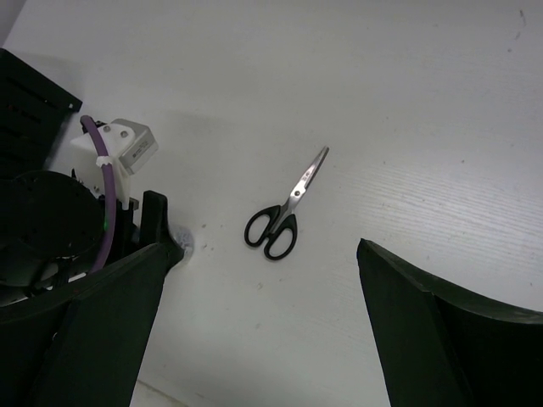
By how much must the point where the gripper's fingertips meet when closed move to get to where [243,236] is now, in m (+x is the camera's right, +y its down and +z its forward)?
(-0.032, 0.020, 0.275)

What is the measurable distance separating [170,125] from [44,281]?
0.32m

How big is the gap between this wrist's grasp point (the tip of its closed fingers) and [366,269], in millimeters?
46

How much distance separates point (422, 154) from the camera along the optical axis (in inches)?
15.65

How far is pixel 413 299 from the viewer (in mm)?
90

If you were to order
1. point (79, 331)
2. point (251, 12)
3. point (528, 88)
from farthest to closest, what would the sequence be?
point (251, 12)
point (528, 88)
point (79, 331)

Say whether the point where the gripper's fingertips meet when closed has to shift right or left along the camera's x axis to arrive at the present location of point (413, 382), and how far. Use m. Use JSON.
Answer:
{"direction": "right", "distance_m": 0.044}

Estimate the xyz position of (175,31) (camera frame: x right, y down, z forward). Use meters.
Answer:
(-0.158, -0.281, 0.535)

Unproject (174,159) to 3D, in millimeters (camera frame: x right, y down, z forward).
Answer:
(-140, -65, 476)

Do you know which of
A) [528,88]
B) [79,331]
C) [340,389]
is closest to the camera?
[79,331]

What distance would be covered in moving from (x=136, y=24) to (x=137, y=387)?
55.6cm

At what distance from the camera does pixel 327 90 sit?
17.60 inches

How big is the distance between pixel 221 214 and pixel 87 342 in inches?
13.91

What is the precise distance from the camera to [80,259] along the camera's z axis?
0.22 meters

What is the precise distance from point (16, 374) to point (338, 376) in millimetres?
355

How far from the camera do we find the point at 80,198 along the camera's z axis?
0.691ft

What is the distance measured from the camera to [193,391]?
1.290ft

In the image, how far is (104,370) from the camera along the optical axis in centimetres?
9.5

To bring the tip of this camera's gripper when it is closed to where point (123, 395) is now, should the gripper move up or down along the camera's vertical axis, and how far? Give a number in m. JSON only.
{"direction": "down", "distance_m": 0.042}

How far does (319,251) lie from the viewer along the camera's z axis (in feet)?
1.31

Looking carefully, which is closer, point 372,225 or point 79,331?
point 79,331

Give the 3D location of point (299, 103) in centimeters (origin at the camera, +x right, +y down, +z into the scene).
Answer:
(3.5, -13.9, 45.2)

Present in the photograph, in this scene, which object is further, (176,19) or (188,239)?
(176,19)

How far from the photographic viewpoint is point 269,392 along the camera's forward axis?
0.37 m

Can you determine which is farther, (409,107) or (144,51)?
(144,51)

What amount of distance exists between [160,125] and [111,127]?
225mm

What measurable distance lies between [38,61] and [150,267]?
658mm
